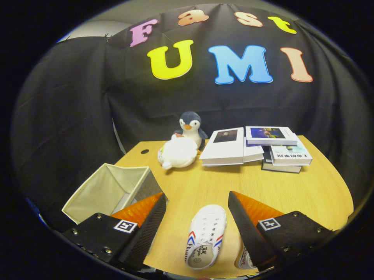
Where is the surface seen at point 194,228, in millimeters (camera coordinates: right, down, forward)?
(12, 225, 220)

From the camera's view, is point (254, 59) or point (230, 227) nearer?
point (230, 227)

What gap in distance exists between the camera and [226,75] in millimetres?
629

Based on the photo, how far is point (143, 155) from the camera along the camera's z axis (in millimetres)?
752

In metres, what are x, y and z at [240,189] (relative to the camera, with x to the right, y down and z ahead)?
(0.172, 0.188, 0.362)

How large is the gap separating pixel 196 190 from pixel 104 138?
3.027ft

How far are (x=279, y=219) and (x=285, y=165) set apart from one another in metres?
0.42

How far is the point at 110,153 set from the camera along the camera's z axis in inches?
38.50

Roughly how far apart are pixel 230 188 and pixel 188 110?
597 millimetres

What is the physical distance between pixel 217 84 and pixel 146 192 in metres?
0.71

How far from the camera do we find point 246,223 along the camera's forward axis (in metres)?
0.07

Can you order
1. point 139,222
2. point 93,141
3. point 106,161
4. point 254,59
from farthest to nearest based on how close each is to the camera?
point 106,161 > point 93,141 > point 254,59 > point 139,222

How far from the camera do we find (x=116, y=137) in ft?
3.44

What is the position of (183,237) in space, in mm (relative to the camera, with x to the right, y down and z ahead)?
(-17, 292, 240)

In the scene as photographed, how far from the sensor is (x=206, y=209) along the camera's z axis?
10.63 inches

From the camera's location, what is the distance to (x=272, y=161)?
1.295 feet

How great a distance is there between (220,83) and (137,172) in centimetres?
67.7

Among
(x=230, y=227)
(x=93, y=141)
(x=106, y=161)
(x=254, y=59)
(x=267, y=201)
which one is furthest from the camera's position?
(x=106, y=161)

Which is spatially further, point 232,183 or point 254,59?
point 254,59

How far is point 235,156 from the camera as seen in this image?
1.362 ft

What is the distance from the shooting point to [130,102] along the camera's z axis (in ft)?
2.90

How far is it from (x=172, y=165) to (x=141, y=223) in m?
0.45
